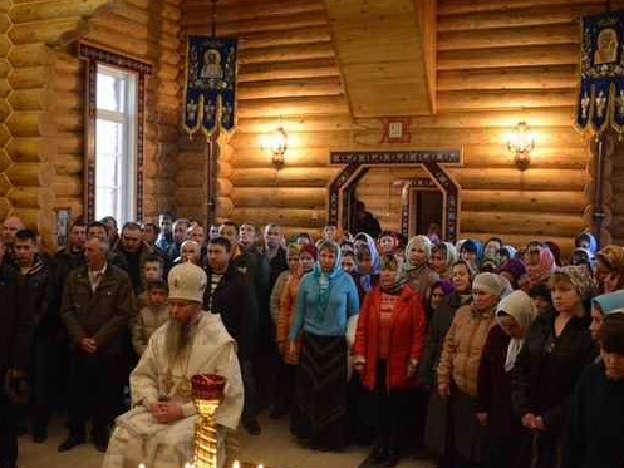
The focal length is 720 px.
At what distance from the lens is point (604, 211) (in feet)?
36.3

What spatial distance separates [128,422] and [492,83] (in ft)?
29.8

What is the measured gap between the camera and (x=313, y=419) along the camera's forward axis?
642 centimetres

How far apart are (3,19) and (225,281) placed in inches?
205

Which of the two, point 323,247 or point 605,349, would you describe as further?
point 323,247

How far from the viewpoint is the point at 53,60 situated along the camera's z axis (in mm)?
9239

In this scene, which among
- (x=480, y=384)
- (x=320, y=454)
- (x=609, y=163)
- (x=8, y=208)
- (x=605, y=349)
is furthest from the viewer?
(x=609, y=163)

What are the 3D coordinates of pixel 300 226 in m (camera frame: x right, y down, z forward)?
(-0.21, -0.14, 13.32)

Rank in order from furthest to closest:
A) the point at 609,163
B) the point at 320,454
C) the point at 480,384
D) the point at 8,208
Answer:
1. the point at 609,163
2. the point at 8,208
3. the point at 320,454
4. the point at 480,384

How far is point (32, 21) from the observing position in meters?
9.10

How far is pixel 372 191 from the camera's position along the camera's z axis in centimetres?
1856

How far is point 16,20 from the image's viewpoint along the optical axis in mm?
9195

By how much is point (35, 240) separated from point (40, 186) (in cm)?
285

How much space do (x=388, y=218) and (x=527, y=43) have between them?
24.3 ft

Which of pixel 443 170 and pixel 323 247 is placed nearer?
pixel 323 247

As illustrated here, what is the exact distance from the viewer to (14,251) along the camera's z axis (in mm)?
6858

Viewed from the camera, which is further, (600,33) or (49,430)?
(600,33)

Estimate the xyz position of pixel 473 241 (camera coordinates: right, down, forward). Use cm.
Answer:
(197, 9, 890)

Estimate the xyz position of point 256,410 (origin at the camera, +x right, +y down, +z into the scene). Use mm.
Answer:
(-519, 1659, 6729)

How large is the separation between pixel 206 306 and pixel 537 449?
338 cm

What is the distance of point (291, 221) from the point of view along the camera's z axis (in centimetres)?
1333

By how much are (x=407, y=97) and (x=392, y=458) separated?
23.4ft

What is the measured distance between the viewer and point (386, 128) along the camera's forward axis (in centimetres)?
1249
